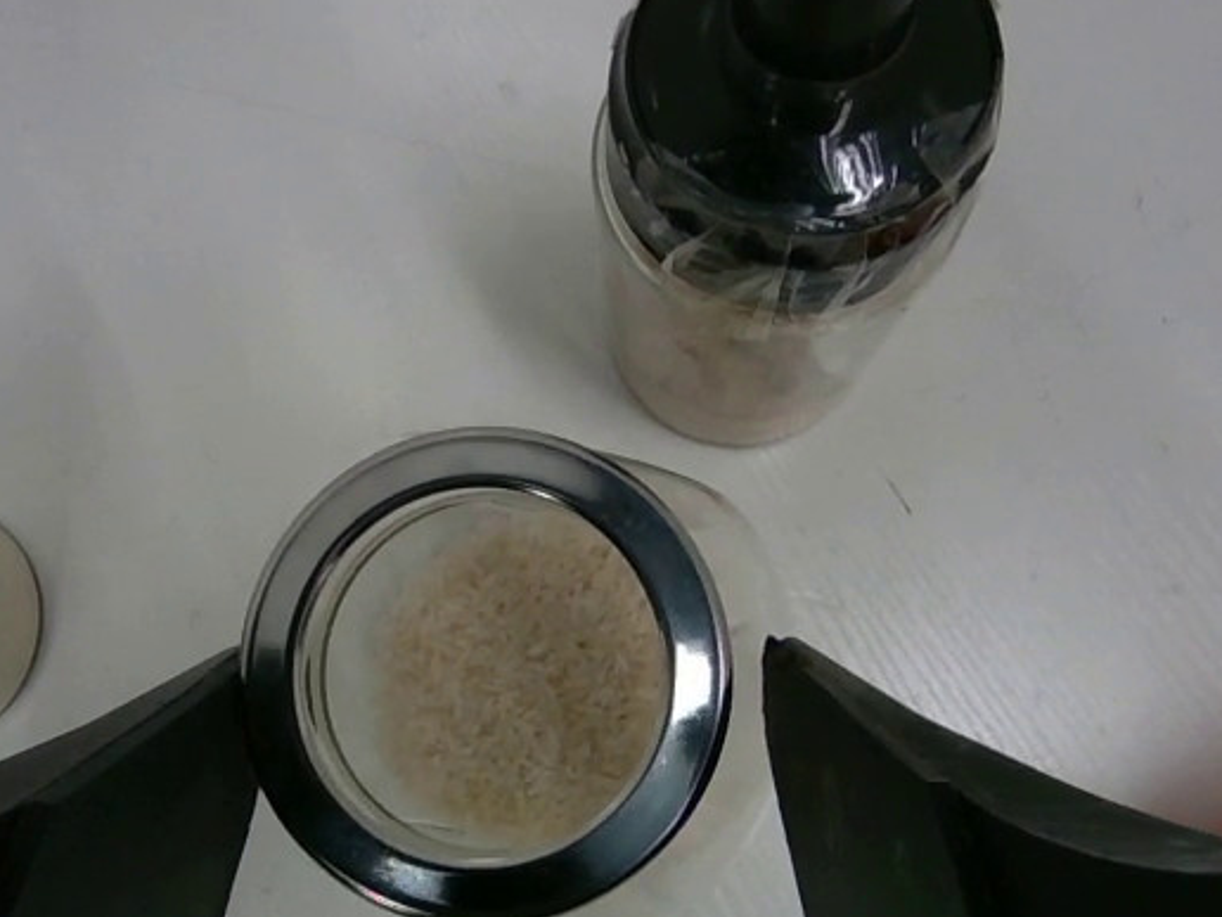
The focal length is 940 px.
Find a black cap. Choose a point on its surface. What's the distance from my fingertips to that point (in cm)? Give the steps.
Where the fingertips would meet: pixel (516, 663), depth ≈ 14.9 cm
Black cap: pixel (801, 181), depth ≈ 12.9 cm
Ahead = object depth - fingertip depth = 12.9 - 14.9 = -2.0 cm
Right of the fingertips ≈ 4.0 cm
Down from the fingertips ≈ -6.9 cm
Straight-line distance = sqrt(ahead^2 + right^2 + down^2) = sqrt((-2.0)^2 + 4.0^2 + (-6.9)^2) = 8.2 cm
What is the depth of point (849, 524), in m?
0.23
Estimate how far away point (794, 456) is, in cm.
23.1
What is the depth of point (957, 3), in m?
0.12
